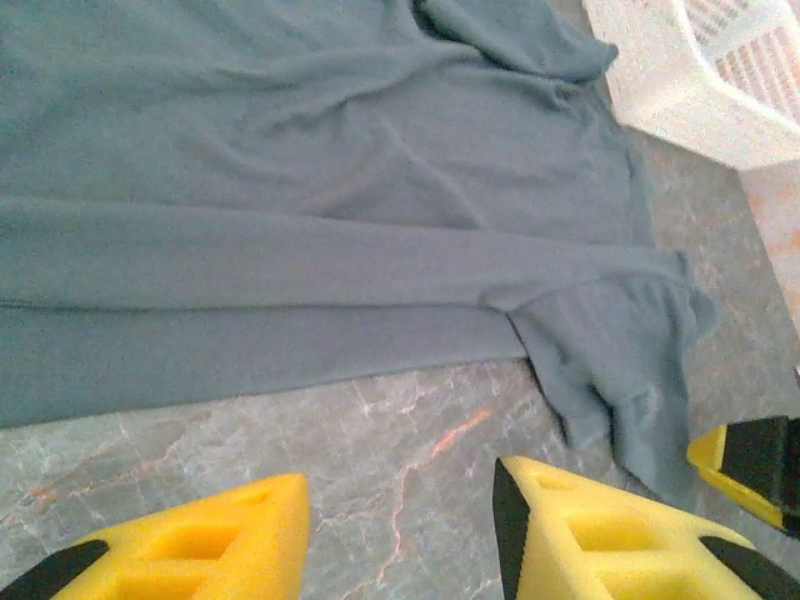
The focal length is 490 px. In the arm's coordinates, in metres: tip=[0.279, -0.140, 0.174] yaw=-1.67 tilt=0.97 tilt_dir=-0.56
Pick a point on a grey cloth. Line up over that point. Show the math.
Grey cloth: pixel (276, 194)
Going straight down, the gripper lands at: (209, 490)
Gap right in the image ≈ 0.017 m
Gap up in the image ≈ 0.162 m
Image right, in the arm's axes = (cos(yaw), sin(yaw)) = (cos(-1.67), sin(-1.67)) = (-0.099, -0.995)
Image up, in the arm's axes = (-sin(yaw), cos(yaw)) = (0.995, -0.099)
Move = gap right × image right + gap up × image up = 0.017 × (-0.099, -0.995) + 0.162 × (0.995, -0.099) = (0.160, -0.033) m
Target = tip + move = (0.279, -0.140) + (0.160, -0.033) = (0.439, -0.173) m
Length of the move = √(0.160² + (-0.033)²) = 0.163 m
Lined up before the move (within 0.02 m)? 0.163 ≥ 0.02, so no
